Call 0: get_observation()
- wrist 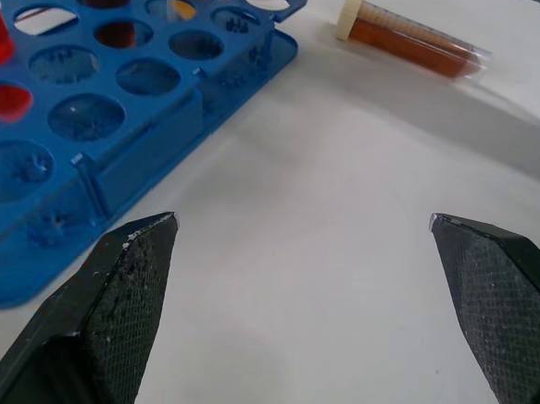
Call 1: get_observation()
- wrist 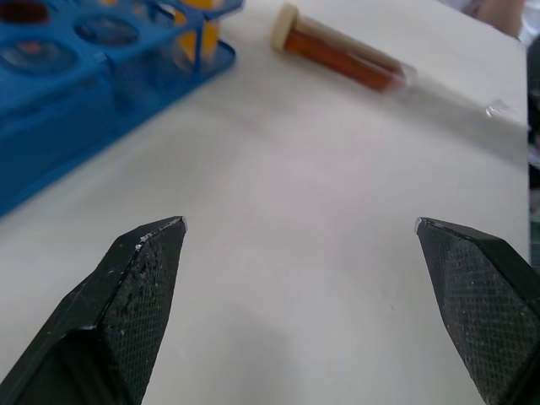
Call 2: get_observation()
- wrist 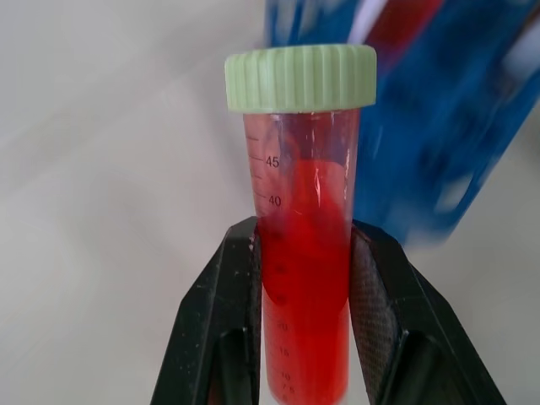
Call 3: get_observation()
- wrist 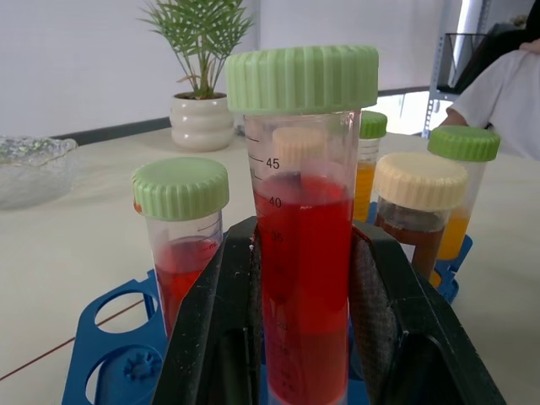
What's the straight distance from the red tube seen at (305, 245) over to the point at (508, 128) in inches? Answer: That's roughly 40.2 inches.
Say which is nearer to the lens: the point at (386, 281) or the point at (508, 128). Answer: The closer one is the point at (386, 281).
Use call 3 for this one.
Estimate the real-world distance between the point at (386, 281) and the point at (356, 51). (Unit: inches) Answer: roughly 1.7 inches
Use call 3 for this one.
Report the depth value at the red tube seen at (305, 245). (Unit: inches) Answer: It's roughly 3.0 inches from the lens.
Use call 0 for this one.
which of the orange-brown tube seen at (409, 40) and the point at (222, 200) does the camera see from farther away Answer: It would be the orange-brown tube seen at (409, 40).
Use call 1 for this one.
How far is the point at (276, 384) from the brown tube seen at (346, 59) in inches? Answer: Approximately 9.3 inches.
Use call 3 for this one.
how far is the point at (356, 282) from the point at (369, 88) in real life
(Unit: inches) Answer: My estimate is 1.8 inches.
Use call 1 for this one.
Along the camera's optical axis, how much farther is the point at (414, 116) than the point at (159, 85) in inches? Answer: Around 2.8 inches, I think.
